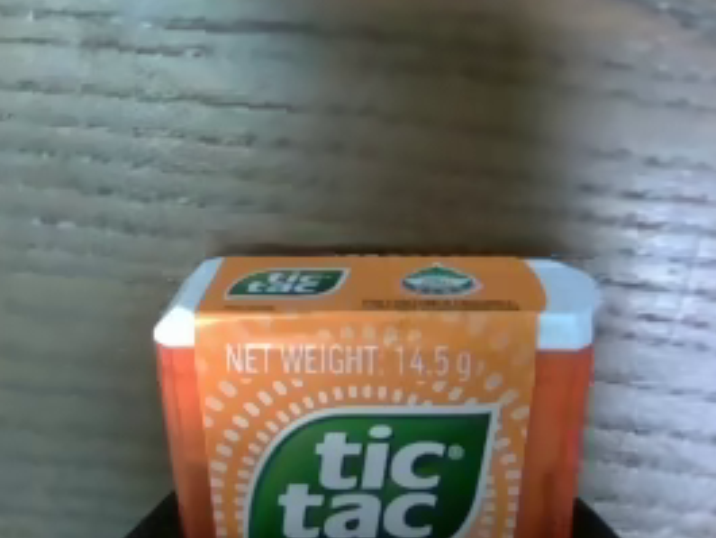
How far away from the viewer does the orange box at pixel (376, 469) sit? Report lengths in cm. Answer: Close to 7.8 cm.
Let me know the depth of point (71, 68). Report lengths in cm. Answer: 8.4 cm or so.
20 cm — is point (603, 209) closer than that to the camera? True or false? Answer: True.
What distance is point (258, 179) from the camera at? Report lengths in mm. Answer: Maybe 86 mm.
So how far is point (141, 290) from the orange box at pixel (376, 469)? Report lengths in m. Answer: Close to 0.030 m.
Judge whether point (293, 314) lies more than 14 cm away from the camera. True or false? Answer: False.
